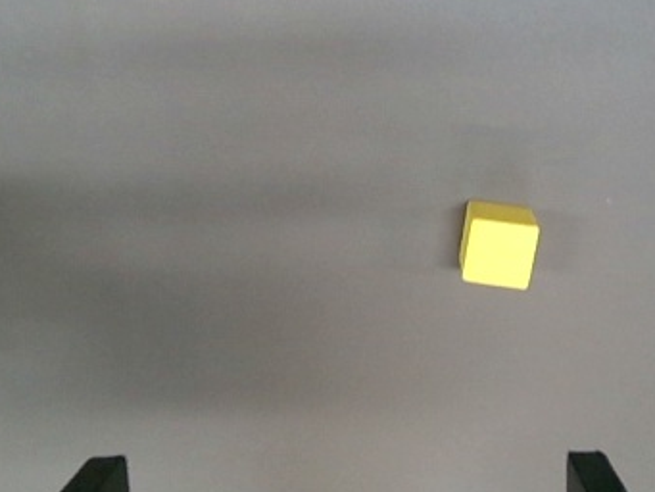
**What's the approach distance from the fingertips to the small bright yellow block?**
roughly 37.9cm

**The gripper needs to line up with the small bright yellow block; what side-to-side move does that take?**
right 9.0cm

